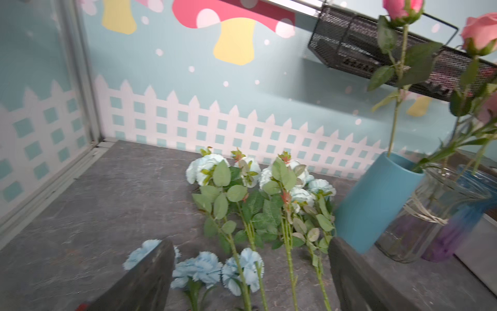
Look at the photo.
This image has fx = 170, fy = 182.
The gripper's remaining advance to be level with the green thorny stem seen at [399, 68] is 26.3 cm.
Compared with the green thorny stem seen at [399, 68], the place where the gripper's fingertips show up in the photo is lower.
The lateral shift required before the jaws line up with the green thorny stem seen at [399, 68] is 25.6 cm right.
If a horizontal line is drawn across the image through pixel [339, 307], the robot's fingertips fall above it.
